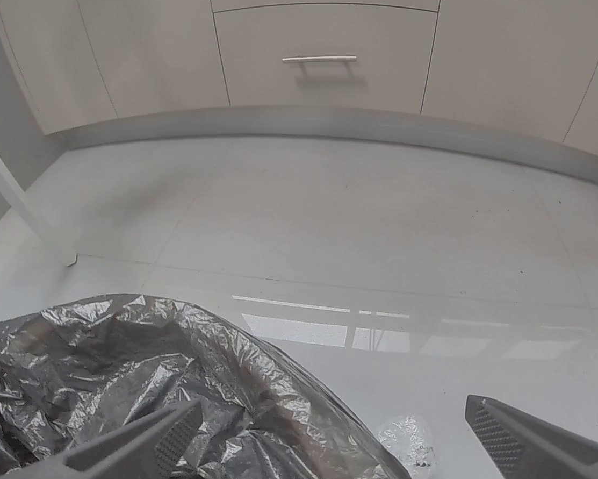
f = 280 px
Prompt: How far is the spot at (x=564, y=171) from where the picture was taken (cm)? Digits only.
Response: 59

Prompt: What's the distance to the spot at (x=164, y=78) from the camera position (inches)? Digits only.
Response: 25

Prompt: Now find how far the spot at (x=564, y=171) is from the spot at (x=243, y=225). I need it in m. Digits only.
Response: 0.89

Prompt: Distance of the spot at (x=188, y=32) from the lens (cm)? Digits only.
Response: 53

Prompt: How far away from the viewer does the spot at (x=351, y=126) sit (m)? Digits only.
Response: 0.69

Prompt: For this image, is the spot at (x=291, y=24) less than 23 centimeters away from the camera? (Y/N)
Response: N

